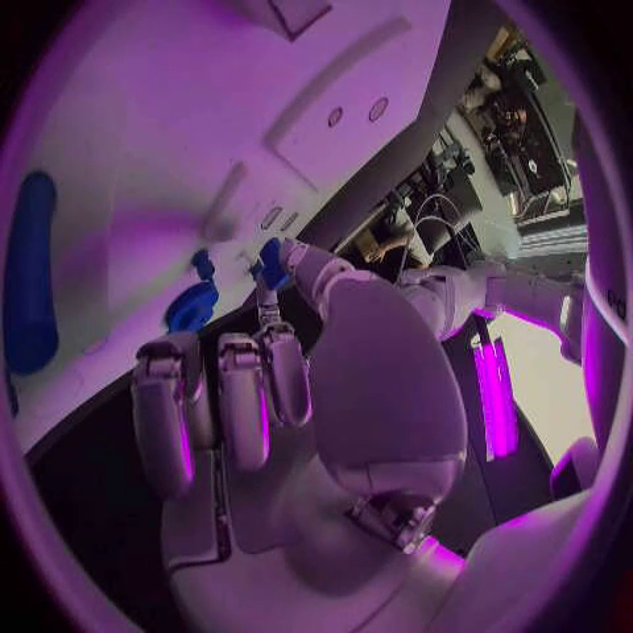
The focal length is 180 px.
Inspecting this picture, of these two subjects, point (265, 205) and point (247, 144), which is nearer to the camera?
point (247, 144)

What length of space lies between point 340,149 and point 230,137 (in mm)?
105

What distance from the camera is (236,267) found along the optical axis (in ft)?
0.629

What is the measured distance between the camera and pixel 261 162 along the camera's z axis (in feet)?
0.302

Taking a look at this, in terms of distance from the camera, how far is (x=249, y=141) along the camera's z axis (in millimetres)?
74

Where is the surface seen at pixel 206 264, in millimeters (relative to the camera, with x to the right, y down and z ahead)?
(-81, -32, 121)

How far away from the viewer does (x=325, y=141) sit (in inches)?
4.25

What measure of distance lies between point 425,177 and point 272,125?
692 mm

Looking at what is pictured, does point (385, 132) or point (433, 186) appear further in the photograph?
point (433, 186)

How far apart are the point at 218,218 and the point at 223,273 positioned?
88 millimetres

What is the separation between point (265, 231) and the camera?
161 millimetres

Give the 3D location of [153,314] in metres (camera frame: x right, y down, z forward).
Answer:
(-0.139, -0.001, 0.120)

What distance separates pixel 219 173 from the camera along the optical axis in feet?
0.253

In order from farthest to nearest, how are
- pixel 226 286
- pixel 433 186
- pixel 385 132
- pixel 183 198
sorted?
pixel 433 186, pixel 226 286, pixel 385 132, pixel 183 198

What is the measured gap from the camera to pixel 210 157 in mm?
65

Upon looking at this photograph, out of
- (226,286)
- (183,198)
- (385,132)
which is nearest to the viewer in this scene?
(183,198)

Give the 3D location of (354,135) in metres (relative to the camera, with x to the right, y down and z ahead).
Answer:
(0.036, -0.123, 0.119)

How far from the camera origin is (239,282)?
23.9cm

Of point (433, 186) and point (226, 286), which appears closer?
point (226, 286)

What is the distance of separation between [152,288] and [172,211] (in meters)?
0.058

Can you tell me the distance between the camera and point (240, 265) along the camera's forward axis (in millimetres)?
197

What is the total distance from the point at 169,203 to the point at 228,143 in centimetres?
3.8
